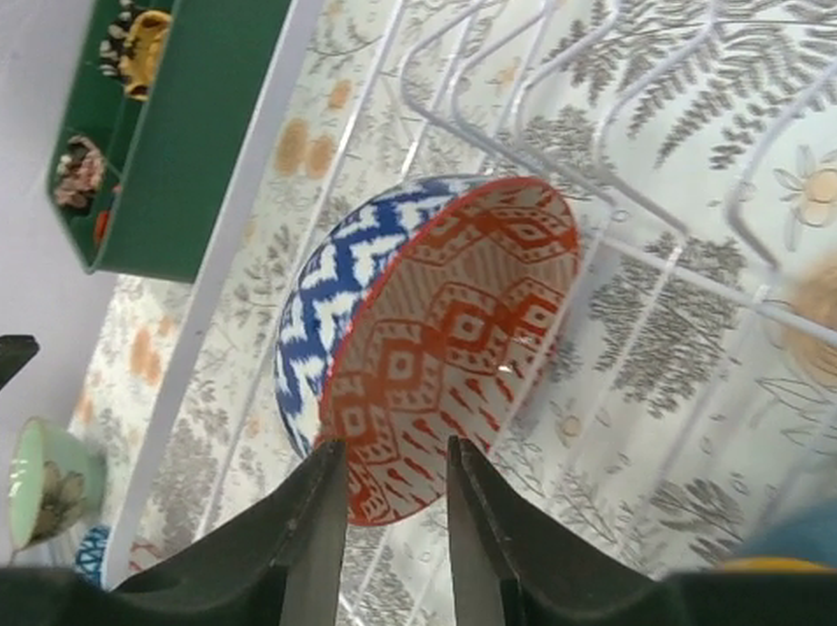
Across the image, toward the rack seen at (790, 51), which way does the blue-patterned bowl seen at (360, 248) need to go? Left or right? Answer: right
In the direction the gripper is pointing, would moving 0.09 m leave the fingertips short of the rack seen at (790, 51)? (yes/no) Answer: Yes
The blue-patterned bowl seen at (360, 248) doesn't move. Which direction in the frame, up or down, does the rack seen at (790, 51) have to travel to reach it? Answer: down
Does moving the gripper forward 0.13 m result in the fingertips stopping short of the blue-patterned bowl seen at (360, 248)? (yes/no) Answer: No
